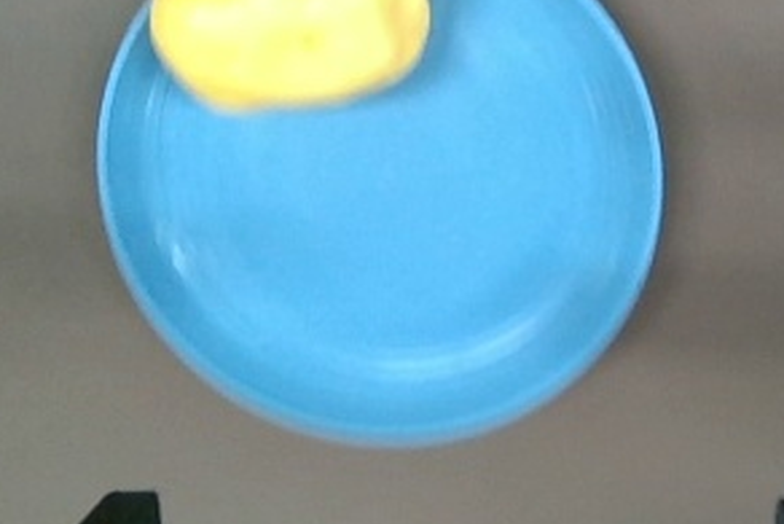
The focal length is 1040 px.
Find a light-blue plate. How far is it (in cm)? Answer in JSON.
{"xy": [387, 270], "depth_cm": 39.0}
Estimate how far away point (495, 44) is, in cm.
36.8
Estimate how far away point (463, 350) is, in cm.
39.4
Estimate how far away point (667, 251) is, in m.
0.391
